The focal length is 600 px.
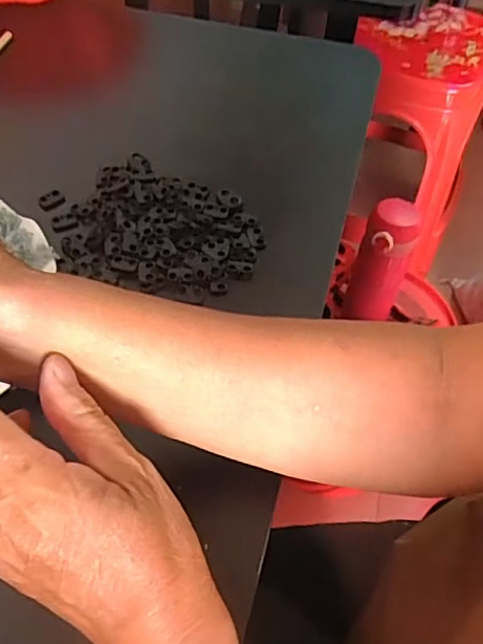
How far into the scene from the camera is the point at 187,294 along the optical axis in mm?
405

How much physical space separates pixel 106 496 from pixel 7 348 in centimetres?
7.2

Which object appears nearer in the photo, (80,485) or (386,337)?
(80,485)

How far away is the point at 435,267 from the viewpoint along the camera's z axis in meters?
1.443

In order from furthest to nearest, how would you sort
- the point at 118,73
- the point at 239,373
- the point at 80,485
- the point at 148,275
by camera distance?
the point at 118,73 → the point at 148,275 → the point at 239,373 → the point at 80,485

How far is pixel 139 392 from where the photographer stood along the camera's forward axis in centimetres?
25.5

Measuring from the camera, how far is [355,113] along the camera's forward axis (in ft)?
1.762

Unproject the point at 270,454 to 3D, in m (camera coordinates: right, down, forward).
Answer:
(0.014, 0.065, 0.283)

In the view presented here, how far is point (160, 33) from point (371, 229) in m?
0.314

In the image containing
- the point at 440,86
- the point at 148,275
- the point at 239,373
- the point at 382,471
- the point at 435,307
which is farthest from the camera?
the point at 440,86

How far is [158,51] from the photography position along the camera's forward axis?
0.577 meters

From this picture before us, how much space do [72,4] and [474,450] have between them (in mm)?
562

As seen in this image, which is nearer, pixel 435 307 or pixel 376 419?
pixel 376 419

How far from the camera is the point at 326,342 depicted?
0.280 meters

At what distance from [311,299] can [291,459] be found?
0.530 ft

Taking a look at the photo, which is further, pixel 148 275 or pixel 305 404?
pixel 148 275

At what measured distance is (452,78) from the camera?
3.735 ft

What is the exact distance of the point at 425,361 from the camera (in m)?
0.286

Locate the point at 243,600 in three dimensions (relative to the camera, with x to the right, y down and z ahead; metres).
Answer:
(0.002, 0.219, 0.446)

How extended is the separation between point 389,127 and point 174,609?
1.529 meters

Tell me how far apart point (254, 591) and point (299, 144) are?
361mm

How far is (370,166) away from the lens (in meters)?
1.630

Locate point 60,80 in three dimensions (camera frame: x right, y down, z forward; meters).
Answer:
(-0.167, -0.214, 0.584)
